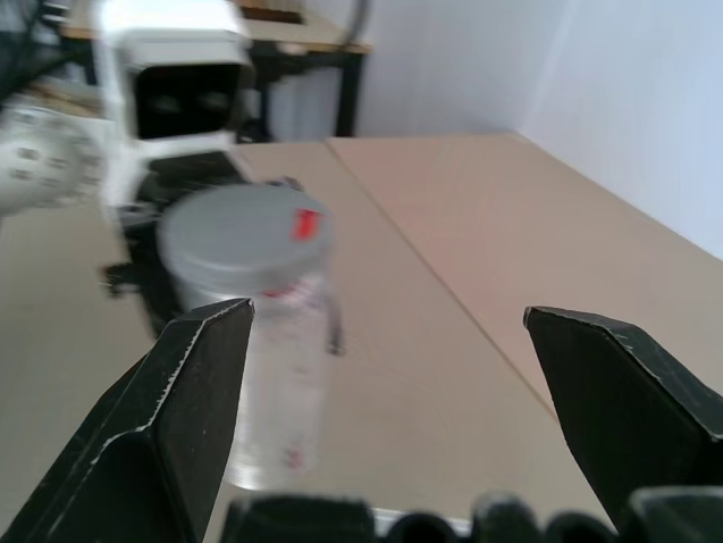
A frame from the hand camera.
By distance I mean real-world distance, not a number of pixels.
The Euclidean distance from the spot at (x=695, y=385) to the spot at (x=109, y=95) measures one hundred eighty millimetres.
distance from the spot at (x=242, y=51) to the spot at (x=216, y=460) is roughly one hundred thirty-five millimetres
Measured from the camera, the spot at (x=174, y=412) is sixty-one millimetres away.
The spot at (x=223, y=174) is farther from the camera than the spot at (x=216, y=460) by ninety-nine millimetres.
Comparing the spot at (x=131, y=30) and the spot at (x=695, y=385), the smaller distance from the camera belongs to the spot at (x=695, y=385).
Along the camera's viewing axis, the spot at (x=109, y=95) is one hundred fifty-three millimetres out.
